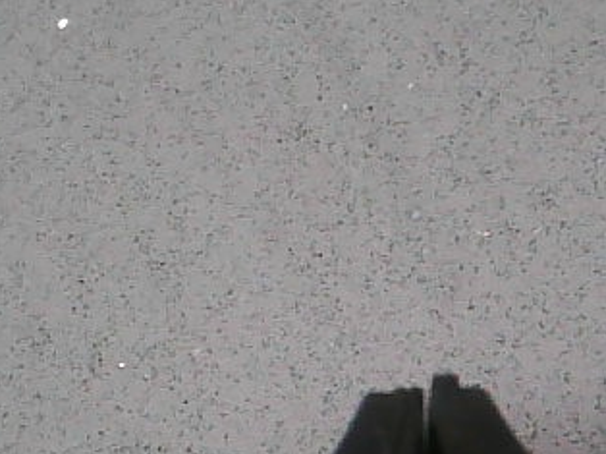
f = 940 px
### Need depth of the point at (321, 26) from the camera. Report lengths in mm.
The point at (321, 26) sits about 510 millimetres away.

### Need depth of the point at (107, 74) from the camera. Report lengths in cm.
Its depth is about 55.9 centimetres.

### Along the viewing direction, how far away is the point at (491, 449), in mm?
101 millimetres or so.

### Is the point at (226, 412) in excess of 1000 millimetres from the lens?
no

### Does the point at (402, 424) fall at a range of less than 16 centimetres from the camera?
yes

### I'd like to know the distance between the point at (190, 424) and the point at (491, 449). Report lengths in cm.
Estimated: 34.9 centimetres.

